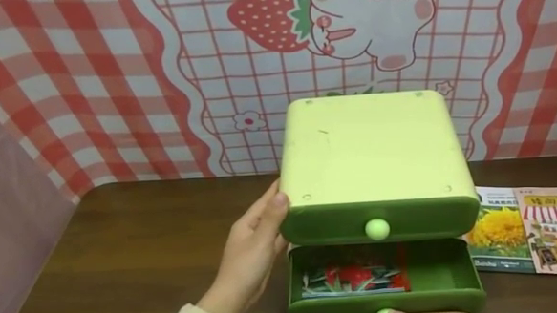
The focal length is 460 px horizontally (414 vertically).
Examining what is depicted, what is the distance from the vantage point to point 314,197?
450mm

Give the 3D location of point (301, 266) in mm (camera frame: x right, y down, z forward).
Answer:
(27, 146, 547)

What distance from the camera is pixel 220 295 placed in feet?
1.400

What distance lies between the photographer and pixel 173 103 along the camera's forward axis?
69.3 centimetres

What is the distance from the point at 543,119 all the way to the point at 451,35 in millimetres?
234

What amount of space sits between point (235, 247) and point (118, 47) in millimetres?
341

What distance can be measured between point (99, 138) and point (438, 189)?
555 mm

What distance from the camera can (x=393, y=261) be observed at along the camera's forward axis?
528 millimetres

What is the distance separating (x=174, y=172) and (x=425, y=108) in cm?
46.9

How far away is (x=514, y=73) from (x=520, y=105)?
0.230 feet

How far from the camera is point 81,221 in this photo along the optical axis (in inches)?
30.81

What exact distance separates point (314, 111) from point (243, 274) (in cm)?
22.9

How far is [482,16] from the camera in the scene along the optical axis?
561 millimetres

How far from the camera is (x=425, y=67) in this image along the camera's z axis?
2.073 feet

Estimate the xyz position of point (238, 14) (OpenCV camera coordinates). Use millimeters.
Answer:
(-46, -187, 570)

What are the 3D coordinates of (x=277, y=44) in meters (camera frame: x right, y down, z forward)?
(-0.001, -0.158, 0.602)

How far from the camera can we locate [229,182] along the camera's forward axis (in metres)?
0.825

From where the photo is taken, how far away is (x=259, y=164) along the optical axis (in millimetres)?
798
